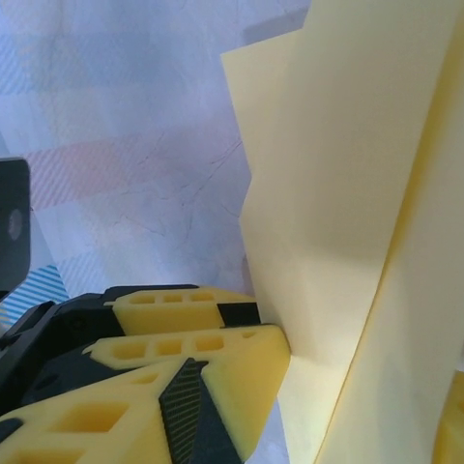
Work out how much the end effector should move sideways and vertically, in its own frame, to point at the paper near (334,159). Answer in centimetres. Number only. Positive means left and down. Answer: (-1.2, -4.6)
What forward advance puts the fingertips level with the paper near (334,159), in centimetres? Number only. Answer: 3.0
